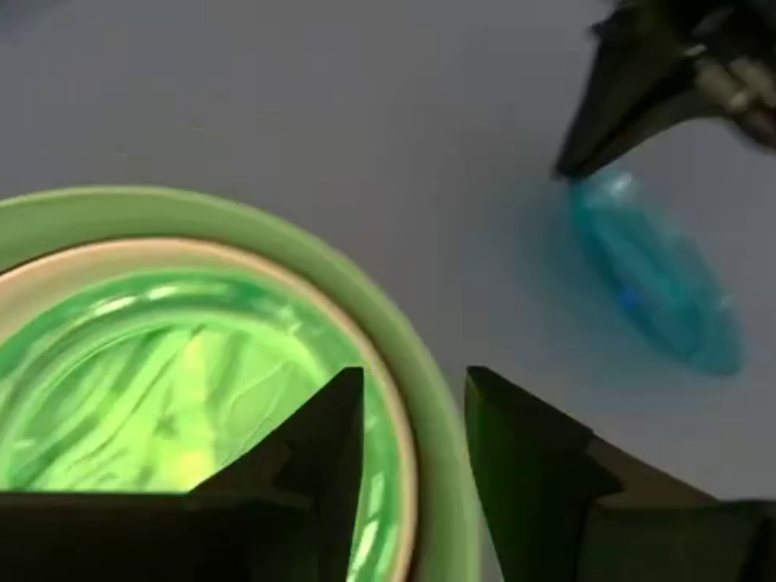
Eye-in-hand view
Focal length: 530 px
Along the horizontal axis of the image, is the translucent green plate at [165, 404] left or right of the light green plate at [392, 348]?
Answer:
Left.
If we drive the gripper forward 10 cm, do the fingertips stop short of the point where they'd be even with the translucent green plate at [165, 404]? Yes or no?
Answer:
No.
